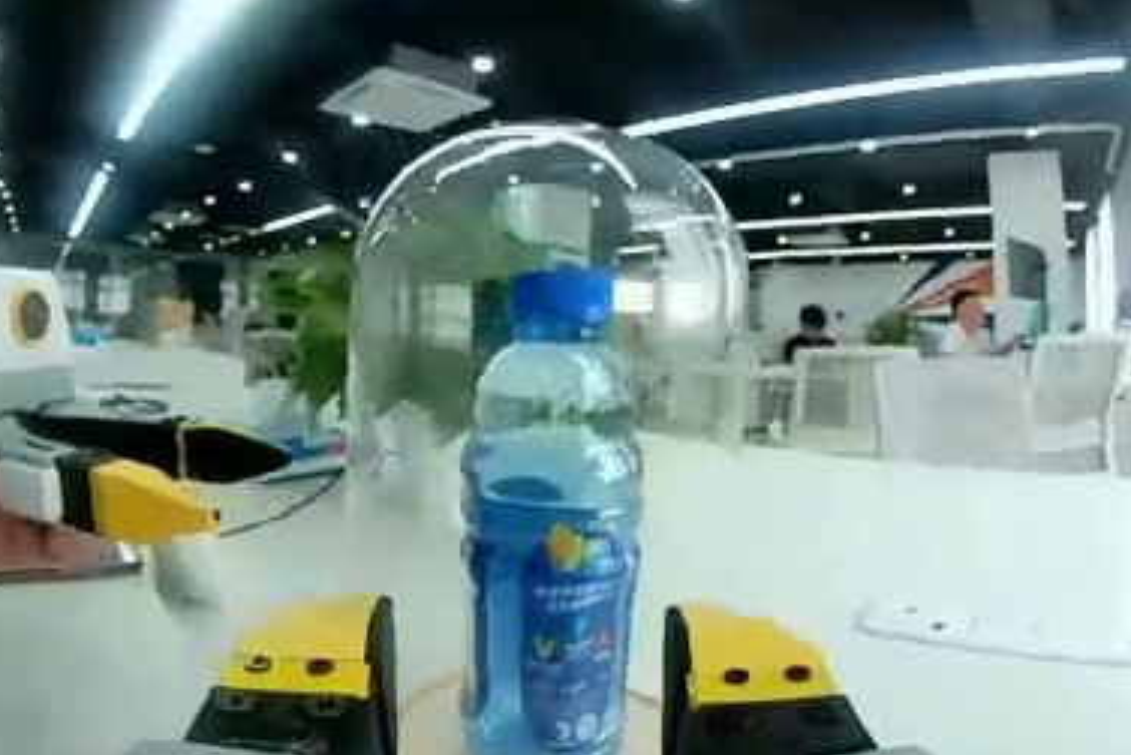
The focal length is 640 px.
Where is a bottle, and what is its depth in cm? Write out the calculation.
Location: (551, 458)
Endpoints: (467, 526), (639, 526)
Span in the image = 639 - 467 = 172 px
Physical span ≈ 6.2 cm
Depth = focal length × physical span / span in the image = 640 × 6.2 / 172 = 23.1 cm
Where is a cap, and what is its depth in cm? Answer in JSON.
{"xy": [573, 293], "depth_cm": 22.8}
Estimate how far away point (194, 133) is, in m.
4.685
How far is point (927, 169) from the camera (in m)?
4.541
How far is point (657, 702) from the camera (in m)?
0.274
